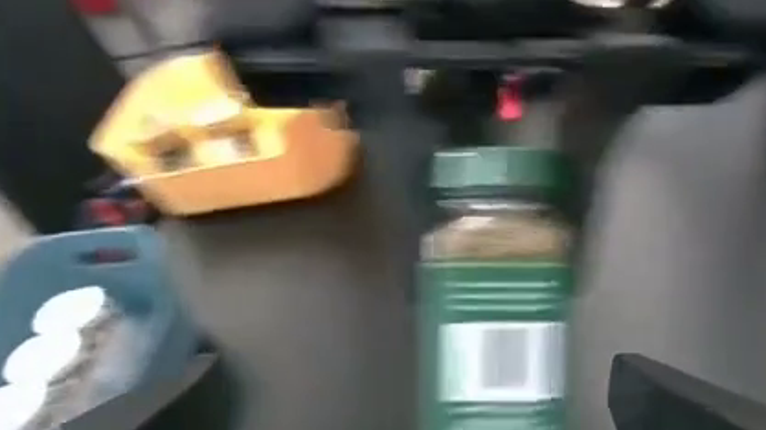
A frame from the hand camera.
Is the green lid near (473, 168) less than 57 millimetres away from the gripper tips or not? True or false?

False.

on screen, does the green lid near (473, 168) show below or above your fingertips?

Above.

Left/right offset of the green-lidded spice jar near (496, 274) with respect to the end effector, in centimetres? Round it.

right: 3

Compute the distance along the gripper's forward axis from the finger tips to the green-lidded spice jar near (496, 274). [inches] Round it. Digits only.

3

